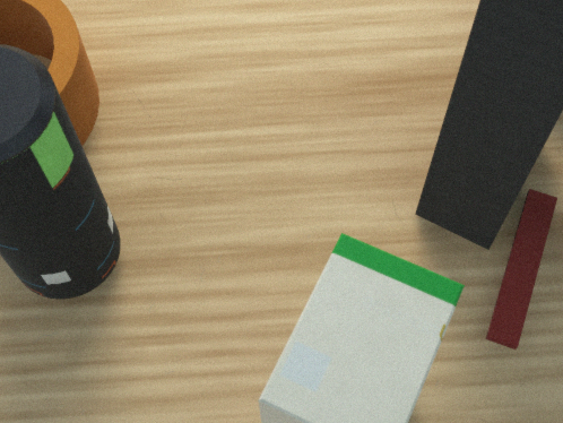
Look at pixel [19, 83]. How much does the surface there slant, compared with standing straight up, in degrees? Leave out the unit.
90
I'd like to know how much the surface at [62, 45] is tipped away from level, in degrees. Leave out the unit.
0
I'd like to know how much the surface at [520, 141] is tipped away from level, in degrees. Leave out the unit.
90
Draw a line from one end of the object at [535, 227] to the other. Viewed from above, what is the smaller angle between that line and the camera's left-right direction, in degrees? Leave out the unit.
69
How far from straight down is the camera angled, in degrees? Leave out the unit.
27
